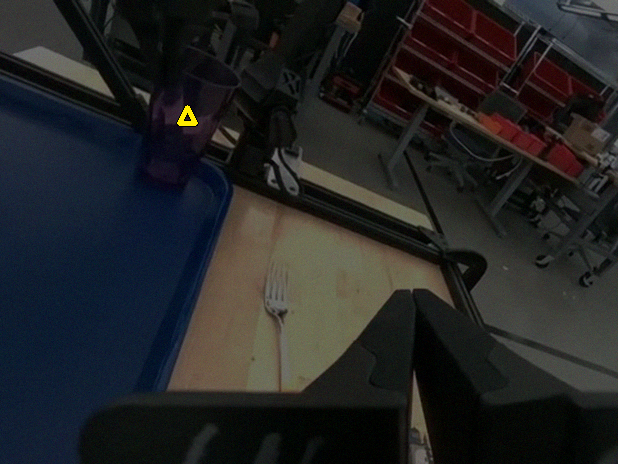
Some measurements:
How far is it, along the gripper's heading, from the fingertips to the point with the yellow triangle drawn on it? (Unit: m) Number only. 0.384
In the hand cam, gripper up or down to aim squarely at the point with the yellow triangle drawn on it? up
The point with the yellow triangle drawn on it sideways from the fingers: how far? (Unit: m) left: 0.215
